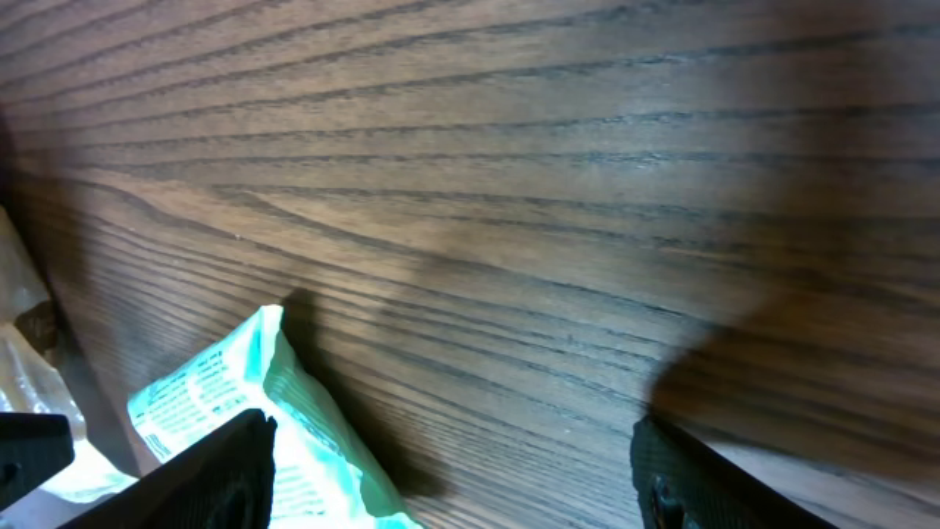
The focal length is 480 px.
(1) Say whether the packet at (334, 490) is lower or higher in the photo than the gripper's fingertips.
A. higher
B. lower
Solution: B
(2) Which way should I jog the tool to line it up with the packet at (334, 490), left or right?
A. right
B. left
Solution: B
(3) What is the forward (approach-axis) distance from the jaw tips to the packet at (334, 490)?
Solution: 1.9 cm.
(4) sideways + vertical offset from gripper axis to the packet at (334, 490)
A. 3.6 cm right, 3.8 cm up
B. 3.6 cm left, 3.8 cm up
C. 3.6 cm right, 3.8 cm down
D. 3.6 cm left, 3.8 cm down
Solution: D
